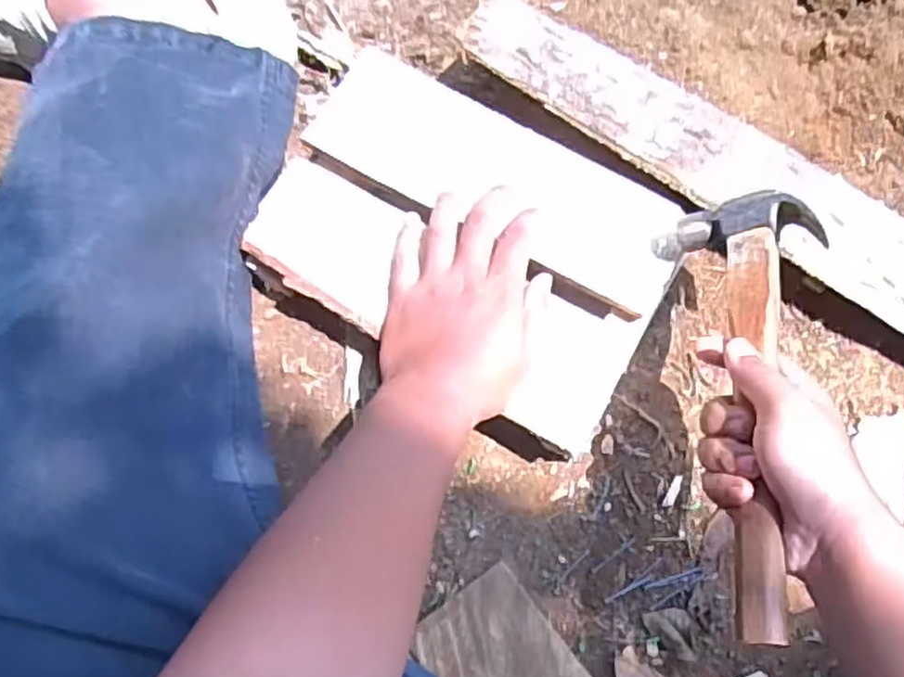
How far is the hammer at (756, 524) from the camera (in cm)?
43.1
